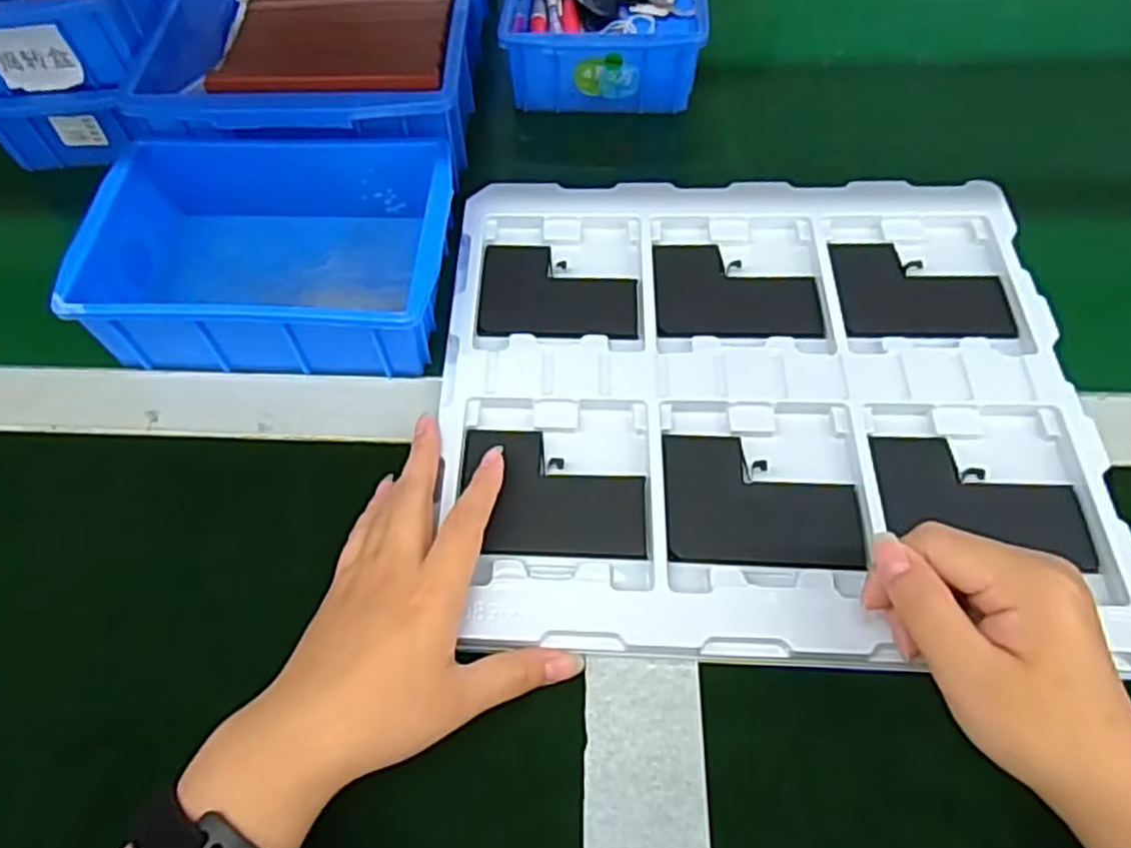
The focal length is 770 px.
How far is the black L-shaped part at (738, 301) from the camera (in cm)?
43.8
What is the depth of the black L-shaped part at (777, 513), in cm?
37.4
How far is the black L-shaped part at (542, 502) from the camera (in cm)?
38.4
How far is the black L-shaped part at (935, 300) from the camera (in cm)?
42.8
